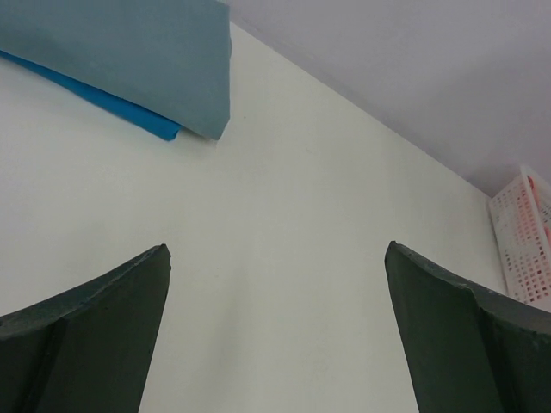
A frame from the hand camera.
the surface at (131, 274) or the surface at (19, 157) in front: the surface at (131, 274)
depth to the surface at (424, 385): 4.3 inches
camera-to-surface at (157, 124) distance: 15.7 inches
